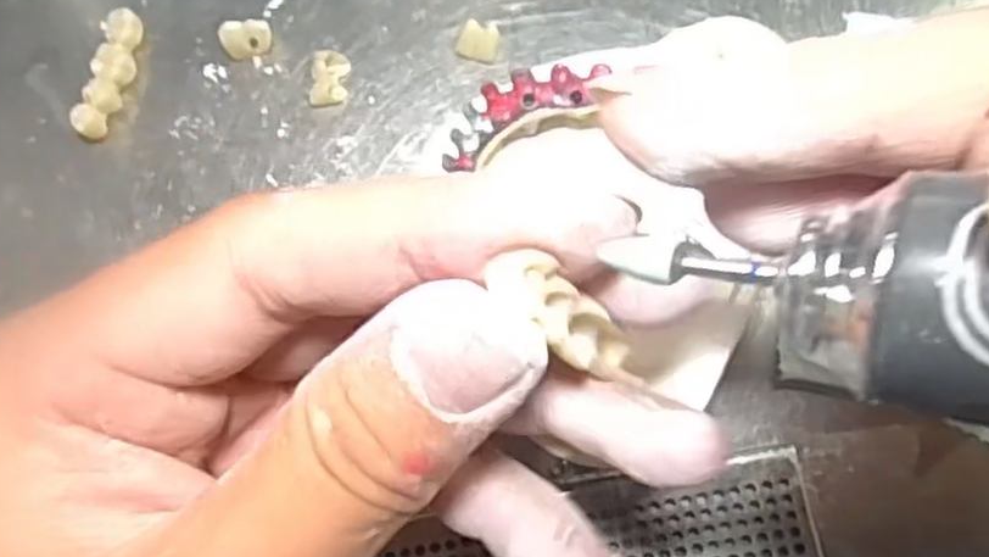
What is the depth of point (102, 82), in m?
0.22
